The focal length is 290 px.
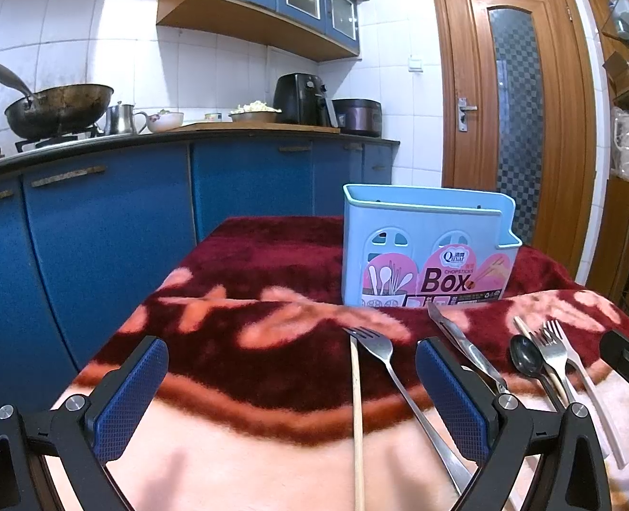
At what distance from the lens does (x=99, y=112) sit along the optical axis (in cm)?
54.0

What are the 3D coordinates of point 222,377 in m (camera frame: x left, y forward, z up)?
(0.061, 0.180, -0.083)

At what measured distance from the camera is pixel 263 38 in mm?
1142

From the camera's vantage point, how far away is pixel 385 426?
0.146 metres

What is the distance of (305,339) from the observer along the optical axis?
0.730ft

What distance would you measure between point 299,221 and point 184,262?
25.2cm

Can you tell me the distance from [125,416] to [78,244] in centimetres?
53.7

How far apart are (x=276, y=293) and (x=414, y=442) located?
22.3 centimetres

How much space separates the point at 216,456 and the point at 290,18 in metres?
1.385

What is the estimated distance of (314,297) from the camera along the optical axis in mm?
321

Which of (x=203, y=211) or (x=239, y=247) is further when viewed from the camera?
(x=203, y=211)

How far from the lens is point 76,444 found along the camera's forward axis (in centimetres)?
4.2

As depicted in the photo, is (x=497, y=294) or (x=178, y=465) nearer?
(x=178, y=465)

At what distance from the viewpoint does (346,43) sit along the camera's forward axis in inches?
51.51

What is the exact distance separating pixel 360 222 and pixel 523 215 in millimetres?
1456

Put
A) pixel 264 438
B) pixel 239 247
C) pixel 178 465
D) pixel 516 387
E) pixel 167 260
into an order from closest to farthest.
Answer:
pixel 178 465, pixel 264 438, pixel 516 387, pixel 239 247, pixel 167 260

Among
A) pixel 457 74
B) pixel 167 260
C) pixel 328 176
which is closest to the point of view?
pixel 167 260

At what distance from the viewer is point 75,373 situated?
0.443 m

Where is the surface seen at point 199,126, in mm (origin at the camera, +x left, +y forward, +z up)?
(250, 570, 285)

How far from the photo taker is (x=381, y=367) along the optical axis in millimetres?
192

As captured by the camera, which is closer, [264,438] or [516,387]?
[264,438]

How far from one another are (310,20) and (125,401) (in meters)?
1.483

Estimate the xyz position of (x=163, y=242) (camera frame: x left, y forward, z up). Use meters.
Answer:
(0.332, 0.593, 0.028)
